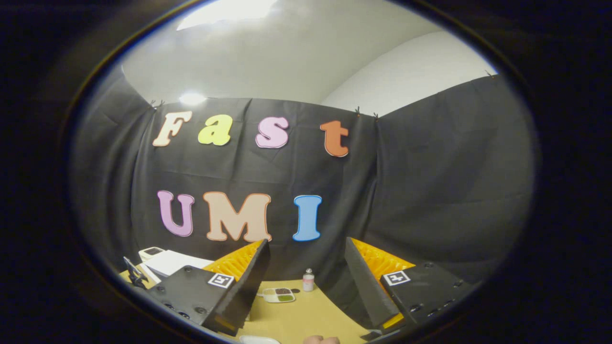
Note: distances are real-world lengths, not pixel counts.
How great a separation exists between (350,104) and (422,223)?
5.521 feet

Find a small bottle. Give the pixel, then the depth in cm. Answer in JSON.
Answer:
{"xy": [309, 280], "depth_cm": 63.4}

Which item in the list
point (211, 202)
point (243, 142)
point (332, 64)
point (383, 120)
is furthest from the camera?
point (332, 64)

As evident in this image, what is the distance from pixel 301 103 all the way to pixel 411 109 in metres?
0.76

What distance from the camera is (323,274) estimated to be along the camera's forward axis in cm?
81.2

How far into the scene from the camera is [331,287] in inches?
31.61

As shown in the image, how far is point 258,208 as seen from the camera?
788mm

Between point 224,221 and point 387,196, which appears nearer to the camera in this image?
point 224,221

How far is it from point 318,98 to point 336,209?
2.36m

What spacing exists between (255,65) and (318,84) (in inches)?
41.16

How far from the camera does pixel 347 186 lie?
94.0 cm

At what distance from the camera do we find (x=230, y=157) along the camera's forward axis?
0.79m

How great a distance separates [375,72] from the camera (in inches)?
48.81

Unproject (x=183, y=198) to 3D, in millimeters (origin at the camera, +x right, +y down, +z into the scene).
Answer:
(-701, 152, 658)

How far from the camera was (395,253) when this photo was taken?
64.8cm

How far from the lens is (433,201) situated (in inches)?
21.40

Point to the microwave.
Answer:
(169, 262)

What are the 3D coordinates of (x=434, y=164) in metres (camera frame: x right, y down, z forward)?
(0.657, -0.061, 0.572)

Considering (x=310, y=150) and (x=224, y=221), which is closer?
(x=224, y=221)
